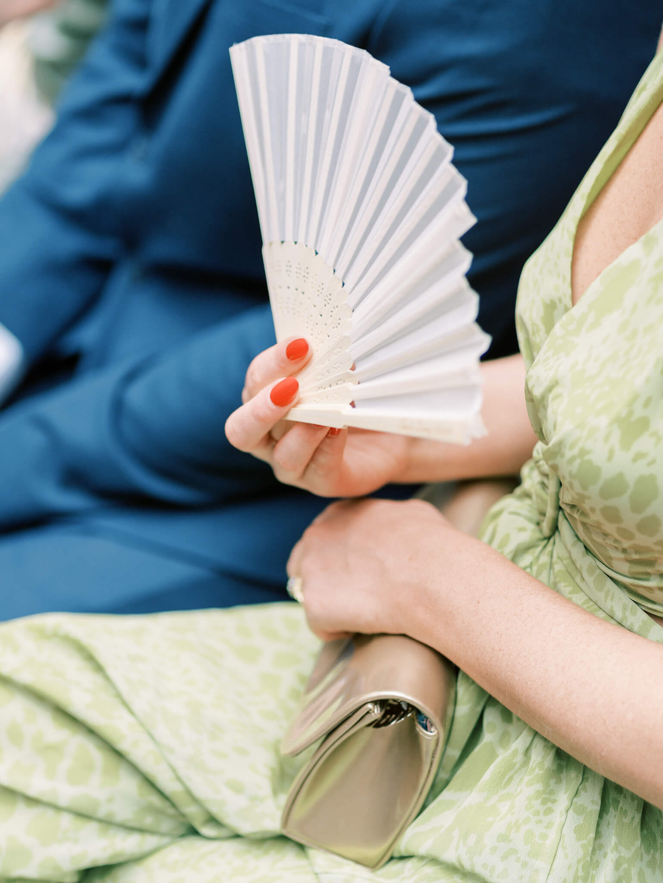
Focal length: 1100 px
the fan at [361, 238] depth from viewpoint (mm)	580
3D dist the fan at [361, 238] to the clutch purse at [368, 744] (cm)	28.2
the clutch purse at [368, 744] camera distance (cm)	62.1
